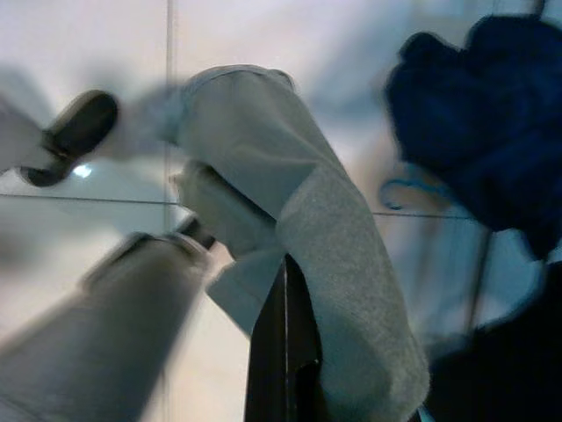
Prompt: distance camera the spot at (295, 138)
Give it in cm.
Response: approx. 14 cm

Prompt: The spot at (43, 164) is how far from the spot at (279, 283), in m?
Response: approx. 0.60 m

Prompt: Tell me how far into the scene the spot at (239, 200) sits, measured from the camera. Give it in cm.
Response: approx. 16 cm

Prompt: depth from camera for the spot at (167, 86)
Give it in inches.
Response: approx. 24 in

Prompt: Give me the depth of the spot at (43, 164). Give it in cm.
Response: approx. 55 cm

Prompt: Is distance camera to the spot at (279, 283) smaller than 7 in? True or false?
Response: true

